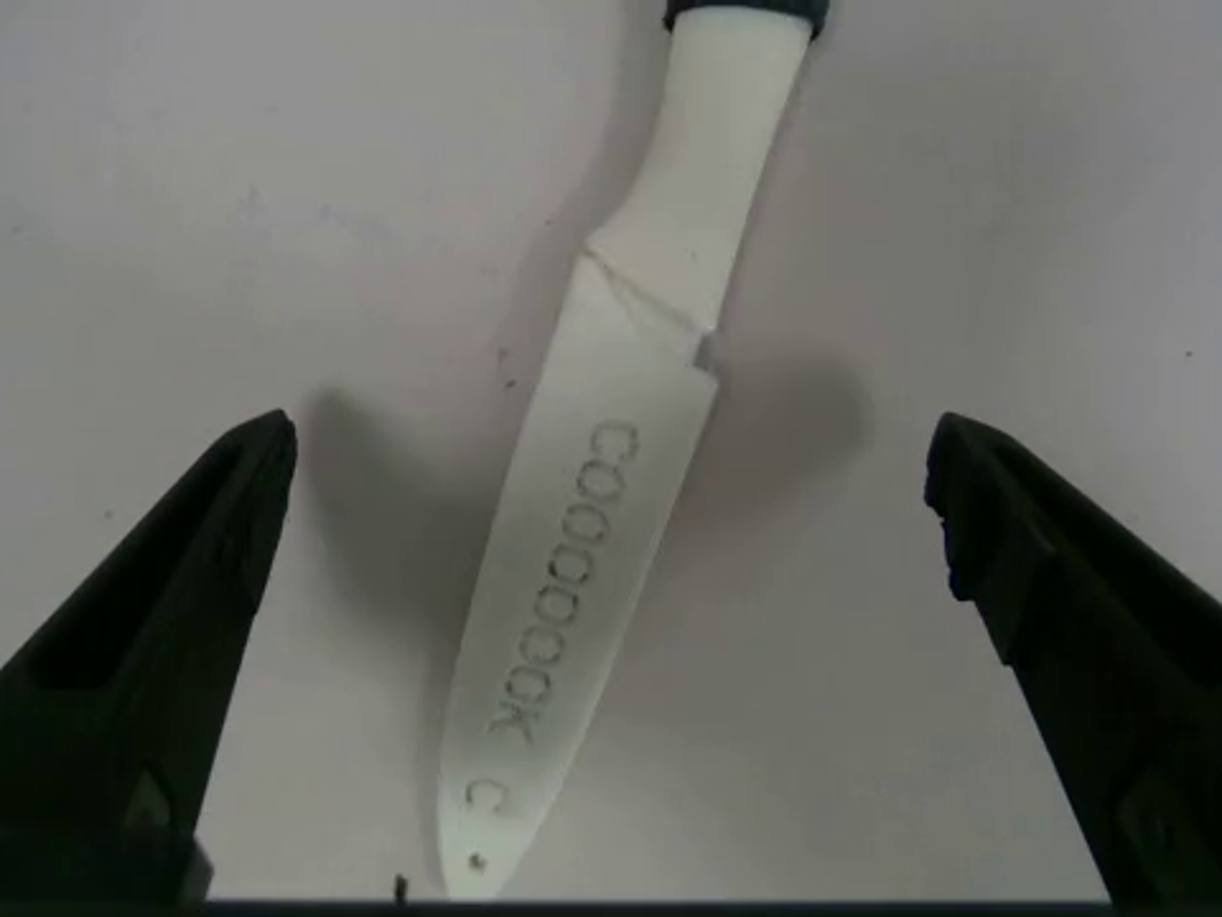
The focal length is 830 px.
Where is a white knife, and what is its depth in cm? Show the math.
Position in the image: (622, 396)
Opposite edges: (530, 413), (685, 463)
Span in pixels = sqrt((685 - 530)^2 + (463 - 413)^2) = 163 px
Real span: about 2.6 cm
Depth = focal length * real span / span in pixels = 830 * 2.6 / 163 = 13.2 cm
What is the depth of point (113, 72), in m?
0.126
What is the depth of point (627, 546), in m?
0.134
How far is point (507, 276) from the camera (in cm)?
13.5
